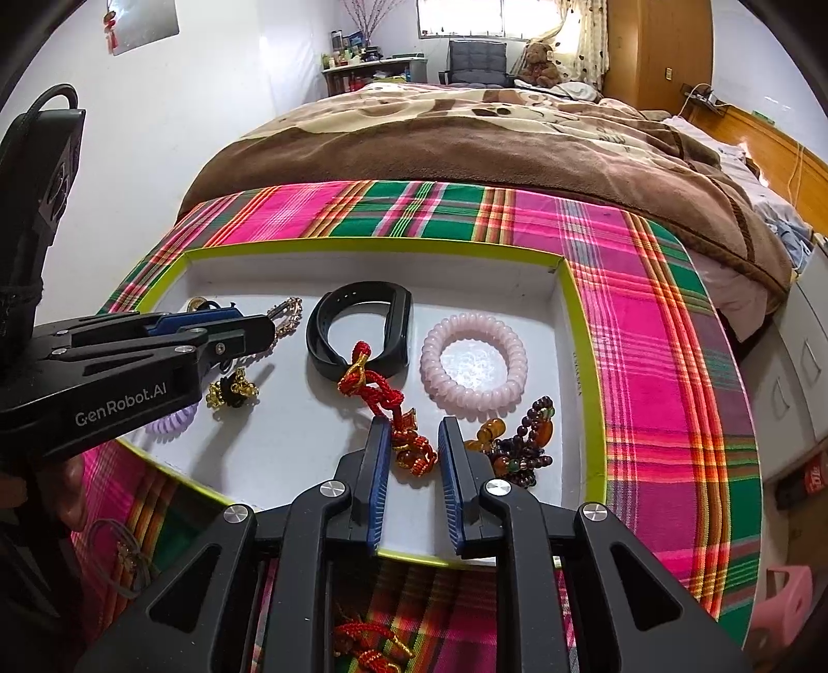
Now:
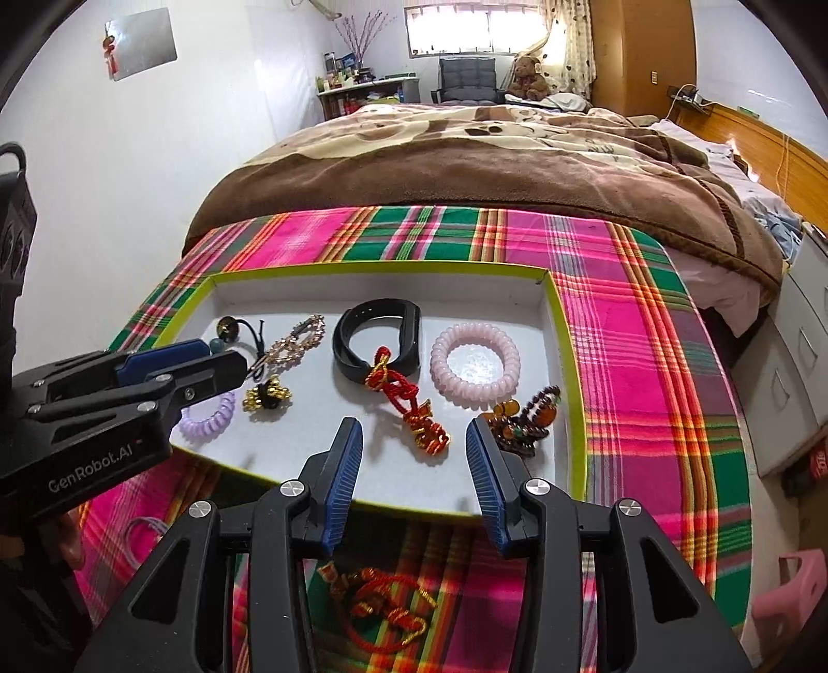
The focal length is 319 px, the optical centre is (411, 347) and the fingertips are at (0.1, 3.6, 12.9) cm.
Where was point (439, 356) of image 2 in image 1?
[432, 353]
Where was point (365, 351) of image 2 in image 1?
[342, 345]
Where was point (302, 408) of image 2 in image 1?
[271, 408]
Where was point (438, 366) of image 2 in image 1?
[430, 366]
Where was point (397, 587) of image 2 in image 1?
[367, 632]
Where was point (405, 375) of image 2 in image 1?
[388, 377]
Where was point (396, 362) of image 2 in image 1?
[379, 358]
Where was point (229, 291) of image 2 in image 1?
[204, 269]
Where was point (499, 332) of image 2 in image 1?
[504, 327]
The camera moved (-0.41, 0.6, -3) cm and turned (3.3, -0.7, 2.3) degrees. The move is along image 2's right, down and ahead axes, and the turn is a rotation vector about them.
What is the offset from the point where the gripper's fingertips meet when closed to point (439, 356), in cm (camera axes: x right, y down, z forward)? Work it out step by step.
Same point in image 1: (432, 353)
Lens distortion: small
Without the rotation = (432, 353) rotated by (-3.3, 0.7, -2.3) degrees = (437, 370)
Disparity in y = 370 - 356 = 14 px
Pixels from centre = 370 - 347 = 23 px
Depth = (focal length × move down - pixels from centre × move ahead) / disparity = (319 × 0.6 - 23 × (-3)) / 14 = (191.4 - (-69)) / 14 = 260.4 / 14 = 18.6 cm
Right of the camera = (x - centre x) × depth / focal length = (439 - 411) × 18.6 / 319 = 1.6 cm
Down from the camera = (y - centre y) × depth / focal length = (356 - 347) × 18.6 / 319 = 0.5 cm
From the fingertips = (right, down, depth) - fingertips = (1.6, 0.5, 18.6) - (0.1, 3.6, 12.9) = (1.5, -3.1, 5.7) cm
Between the fingers? no
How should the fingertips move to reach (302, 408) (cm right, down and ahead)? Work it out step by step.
Same point in image 1: (271, 408)
Lens distortion: too large to triangulate
Depth ≈ 17.5 cm
Right of the camera ≈ -6.3 cm
Down from the camera ≈ 3.5 cm
From the fingertips = (right, down, depth) - fingertips = (-6.3, 3.5, 17.5) - (0.1, 3.6, 12.9) = (-6.4, -0.1, 4.6) cm
Between the fingers? no
